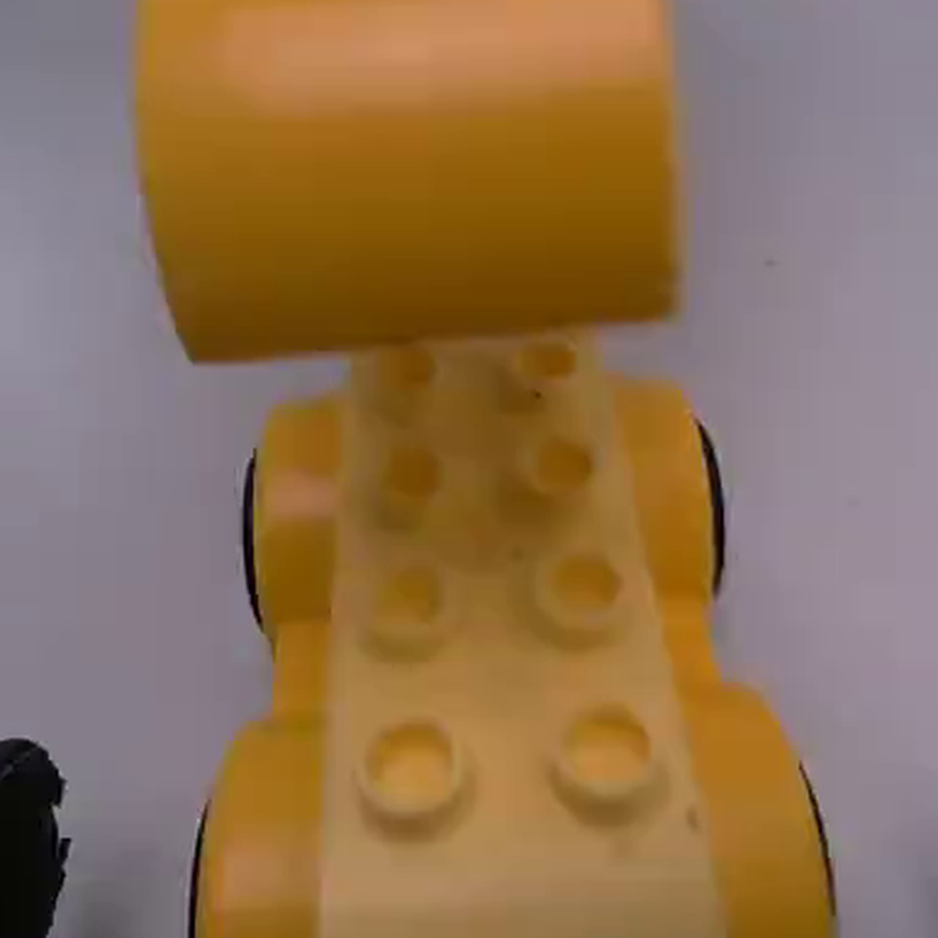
the yellow block at (405, 110) left/right from fingers: 7 mm to the left
